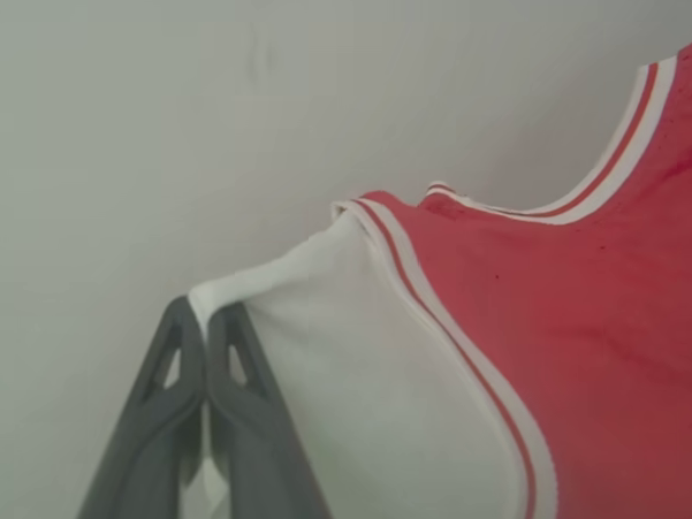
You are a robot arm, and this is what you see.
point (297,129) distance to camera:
0.328 m
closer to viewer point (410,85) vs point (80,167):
point (80,167)
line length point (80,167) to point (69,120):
0.025 m
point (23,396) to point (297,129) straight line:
0.232 m
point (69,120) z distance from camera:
0.274 m
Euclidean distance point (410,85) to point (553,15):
0.099 m
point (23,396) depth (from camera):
0.316 m
